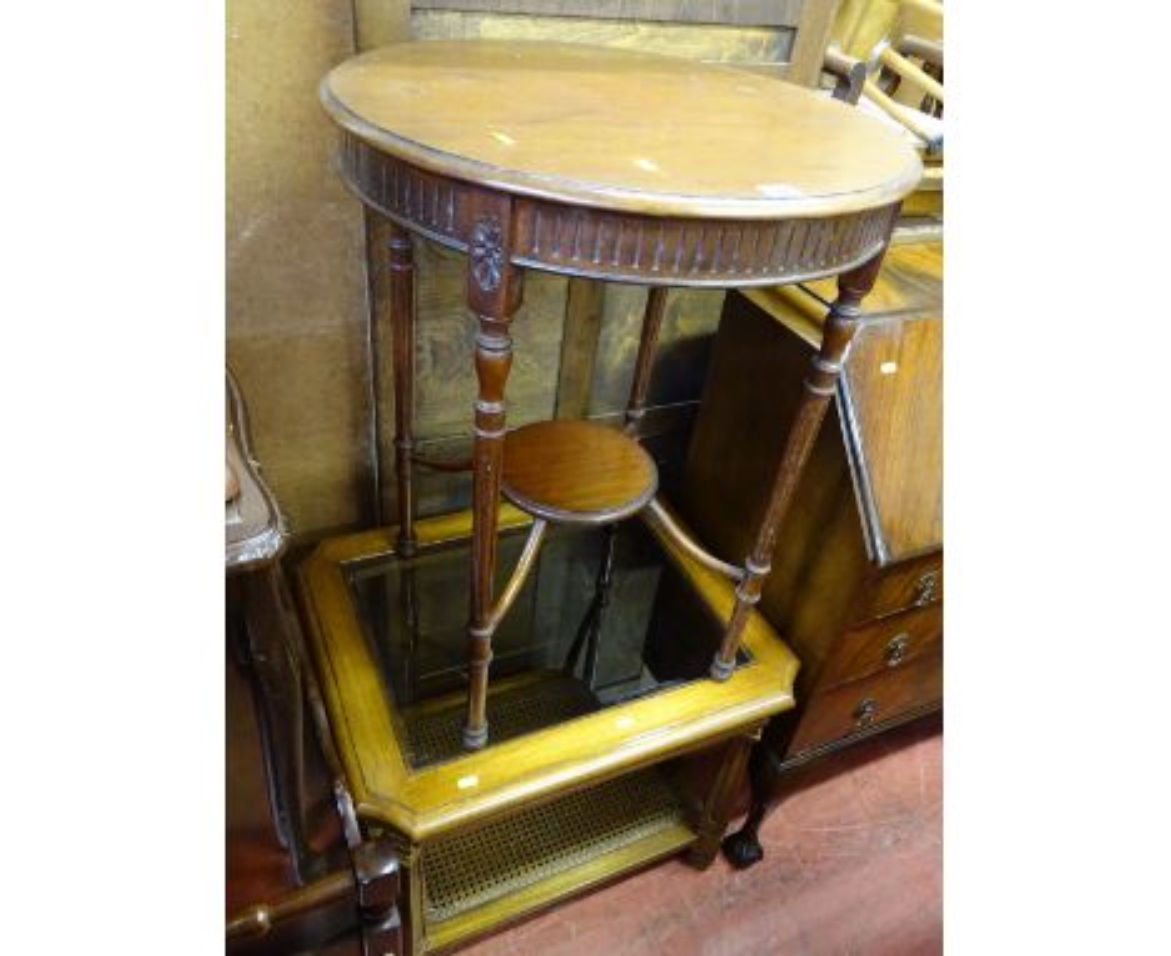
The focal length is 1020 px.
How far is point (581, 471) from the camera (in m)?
1.552
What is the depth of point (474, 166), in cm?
95.8
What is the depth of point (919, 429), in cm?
153.5
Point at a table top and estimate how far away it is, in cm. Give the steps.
Pixel: (621, 131)
Edges: (321, 86), (917, 171)
Apparent size = √((917 − 321)² + (171 − 86)²) = 602 px
Real size ≈ 64.2 cm
Distance = focal length × real size / apparent size = 1020 × 64.2 / 602 = 108.8 cm
